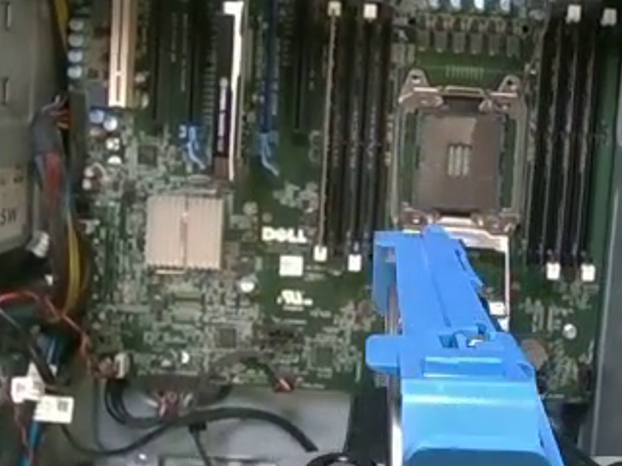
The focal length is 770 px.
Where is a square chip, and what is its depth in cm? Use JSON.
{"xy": [461, 138], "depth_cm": 45.4}
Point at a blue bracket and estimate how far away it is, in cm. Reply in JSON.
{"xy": [479, 430], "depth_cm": 11.1}
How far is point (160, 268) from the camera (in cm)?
45.7
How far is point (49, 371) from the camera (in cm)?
41.9
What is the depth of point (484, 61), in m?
0.453
